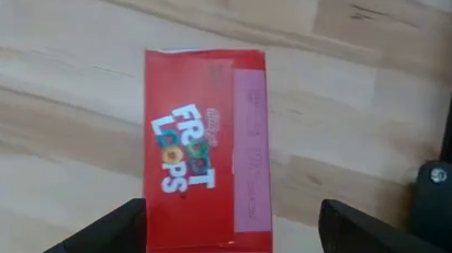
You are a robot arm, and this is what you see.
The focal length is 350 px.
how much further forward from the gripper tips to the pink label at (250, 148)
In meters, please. 0.014 m.
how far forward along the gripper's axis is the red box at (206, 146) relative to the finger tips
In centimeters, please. 1.4 cm.
